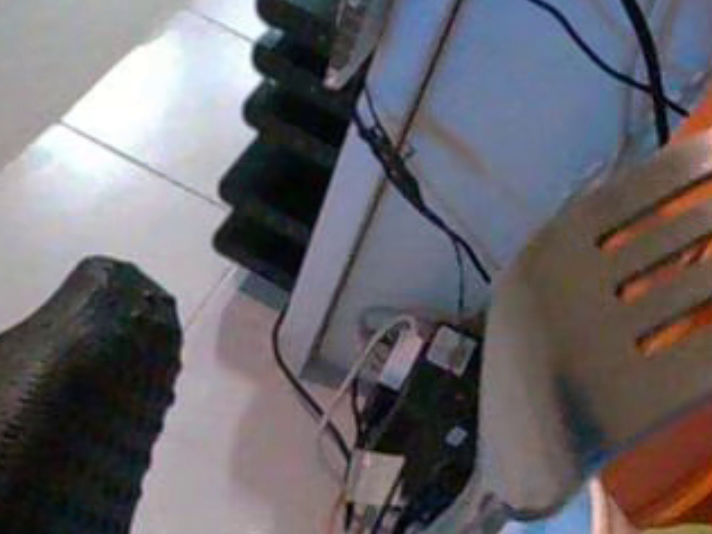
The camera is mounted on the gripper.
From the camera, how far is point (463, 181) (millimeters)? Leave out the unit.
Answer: 665
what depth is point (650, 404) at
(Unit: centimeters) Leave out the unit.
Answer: 8.2
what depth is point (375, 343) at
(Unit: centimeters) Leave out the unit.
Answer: 84.5
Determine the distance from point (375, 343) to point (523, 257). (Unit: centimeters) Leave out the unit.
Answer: 74.3
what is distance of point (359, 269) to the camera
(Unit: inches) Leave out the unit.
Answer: 31.7
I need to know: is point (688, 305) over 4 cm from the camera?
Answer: yes
